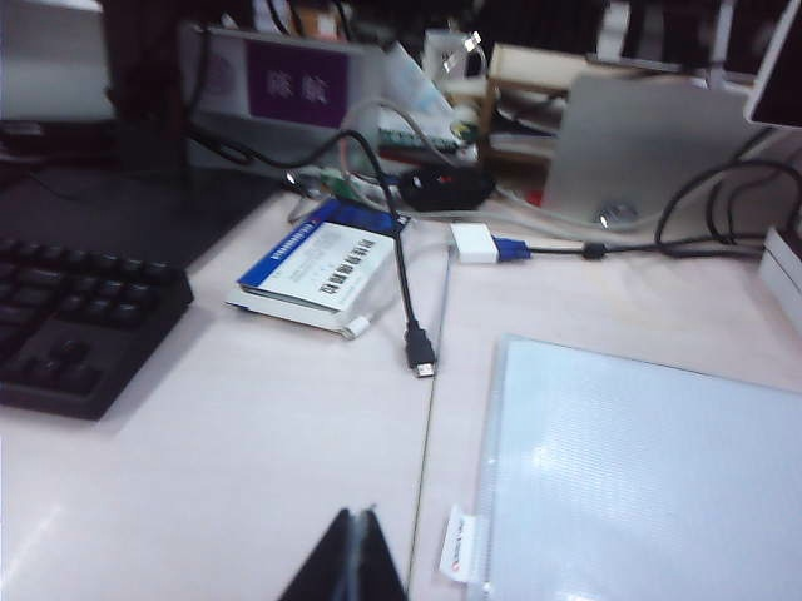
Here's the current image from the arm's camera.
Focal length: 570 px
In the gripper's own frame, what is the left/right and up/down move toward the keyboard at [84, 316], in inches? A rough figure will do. You'd move 8 inches to the left and 5 inches down.
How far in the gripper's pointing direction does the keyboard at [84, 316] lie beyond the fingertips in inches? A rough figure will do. 10 inches.
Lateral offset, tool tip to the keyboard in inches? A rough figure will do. My estimate is 8 inches to the left.
